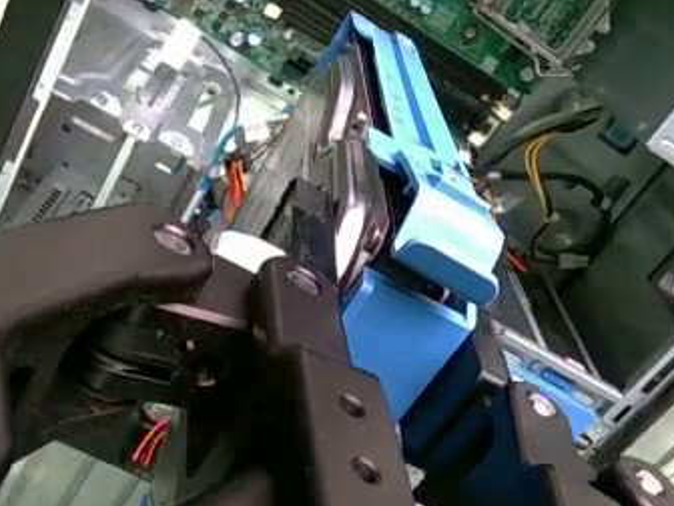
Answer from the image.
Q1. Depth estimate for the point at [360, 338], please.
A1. around 12.9 cm

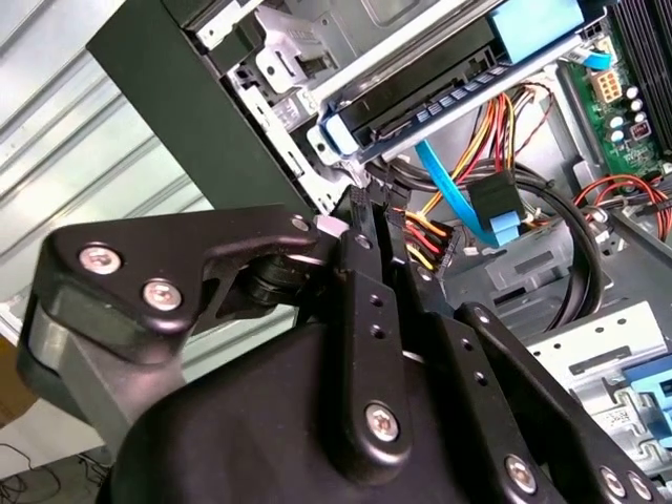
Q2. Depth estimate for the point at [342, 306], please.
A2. around 9.0 cm

